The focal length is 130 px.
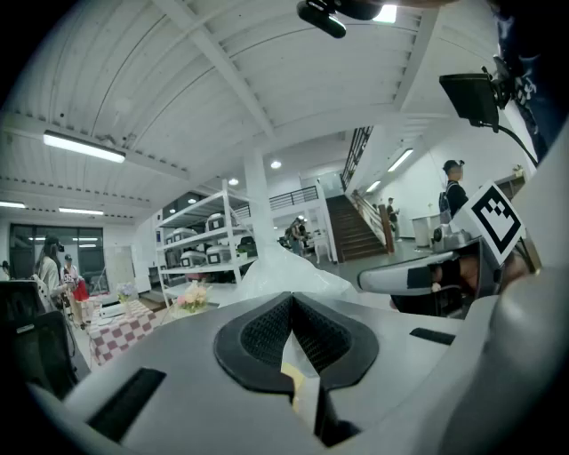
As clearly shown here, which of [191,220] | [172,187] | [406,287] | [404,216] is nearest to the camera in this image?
[406,287]

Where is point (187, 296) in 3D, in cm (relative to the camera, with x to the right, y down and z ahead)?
(-43.8, 30.2, 46.1)

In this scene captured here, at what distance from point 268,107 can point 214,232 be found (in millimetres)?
1732

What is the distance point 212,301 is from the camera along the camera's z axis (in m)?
1.381

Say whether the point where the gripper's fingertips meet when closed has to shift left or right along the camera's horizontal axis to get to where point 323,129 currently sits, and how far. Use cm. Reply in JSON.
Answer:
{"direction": "right", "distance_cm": 49.5}

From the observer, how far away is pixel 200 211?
179.9cm

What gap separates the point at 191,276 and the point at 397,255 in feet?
18.115

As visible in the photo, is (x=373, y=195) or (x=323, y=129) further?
(x=373, y=195)

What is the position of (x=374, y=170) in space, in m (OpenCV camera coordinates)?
(2.825, -1.864, 3.804)

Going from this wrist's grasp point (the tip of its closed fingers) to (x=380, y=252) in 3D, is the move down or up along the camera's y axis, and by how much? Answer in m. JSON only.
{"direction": "down", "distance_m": 0.636}

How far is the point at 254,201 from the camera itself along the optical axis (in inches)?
72.18

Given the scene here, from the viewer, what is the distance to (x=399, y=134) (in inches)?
80.95

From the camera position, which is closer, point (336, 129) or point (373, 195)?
point (336, 129)

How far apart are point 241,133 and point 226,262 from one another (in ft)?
6.314

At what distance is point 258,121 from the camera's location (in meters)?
1.439

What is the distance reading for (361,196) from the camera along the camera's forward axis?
15.252 ft

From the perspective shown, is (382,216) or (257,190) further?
(382,216)

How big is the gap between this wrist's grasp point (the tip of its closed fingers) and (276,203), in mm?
7764

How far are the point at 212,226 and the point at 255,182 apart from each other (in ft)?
2.762

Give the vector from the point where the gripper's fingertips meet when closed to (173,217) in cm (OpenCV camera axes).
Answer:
(-179.8, -19.9, 160.9)

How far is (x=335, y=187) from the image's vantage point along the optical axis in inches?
288.14

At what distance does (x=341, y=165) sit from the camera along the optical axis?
7.112 metres

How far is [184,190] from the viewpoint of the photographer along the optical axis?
2475mm

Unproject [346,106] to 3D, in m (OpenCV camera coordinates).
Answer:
(0.869, -1.829, 1.537)

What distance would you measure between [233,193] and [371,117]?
2.318m

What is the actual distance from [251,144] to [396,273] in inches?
93.27

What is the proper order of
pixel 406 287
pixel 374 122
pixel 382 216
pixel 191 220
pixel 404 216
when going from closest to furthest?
pixel 406 287 → pixel 374 122 → pixel 191 220 → pixel 382 216 → pixel 404 216
